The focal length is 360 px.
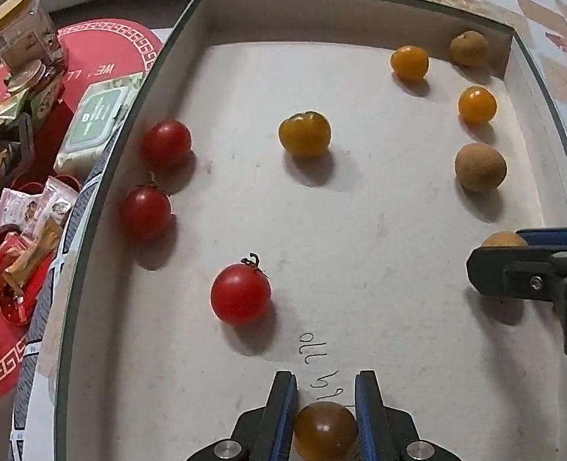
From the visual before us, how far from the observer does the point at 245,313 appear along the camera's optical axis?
0.119m

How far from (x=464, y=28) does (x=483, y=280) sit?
0.177 metres

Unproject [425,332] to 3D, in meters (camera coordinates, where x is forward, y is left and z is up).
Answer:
(0.128, -0.056, -0.039)

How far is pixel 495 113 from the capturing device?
181 mm

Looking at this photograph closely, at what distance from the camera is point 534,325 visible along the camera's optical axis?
12.7cm

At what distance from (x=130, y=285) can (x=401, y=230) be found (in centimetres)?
11.9

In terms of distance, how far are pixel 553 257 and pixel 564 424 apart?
9.5 cm

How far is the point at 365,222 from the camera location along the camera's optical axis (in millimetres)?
149

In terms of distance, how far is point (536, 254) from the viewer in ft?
0.309

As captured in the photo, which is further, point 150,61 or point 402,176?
point 150,61

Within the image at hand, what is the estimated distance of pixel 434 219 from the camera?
14.9cm

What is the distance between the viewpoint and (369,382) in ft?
0.340

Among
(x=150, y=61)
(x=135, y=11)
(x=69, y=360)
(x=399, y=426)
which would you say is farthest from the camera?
(x=135, y=11)

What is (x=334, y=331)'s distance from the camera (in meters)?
0.130

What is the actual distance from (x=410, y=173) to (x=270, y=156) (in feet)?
0.215

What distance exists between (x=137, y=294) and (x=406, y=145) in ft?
0.467

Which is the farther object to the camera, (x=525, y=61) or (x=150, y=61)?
(x=150, y=61)

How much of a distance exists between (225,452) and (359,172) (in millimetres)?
128

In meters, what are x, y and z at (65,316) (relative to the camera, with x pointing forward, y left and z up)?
(0.105, 0.077, -0.026)

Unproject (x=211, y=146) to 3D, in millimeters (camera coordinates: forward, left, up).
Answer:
(171, 36, 42)

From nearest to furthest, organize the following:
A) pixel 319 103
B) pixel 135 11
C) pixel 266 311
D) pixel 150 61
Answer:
1. pixel 266 311
2. pixel 319 103
3. pixel 150 61
4. pixel 135 11

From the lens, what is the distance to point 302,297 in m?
0.136

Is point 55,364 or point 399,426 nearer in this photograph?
point 399,426
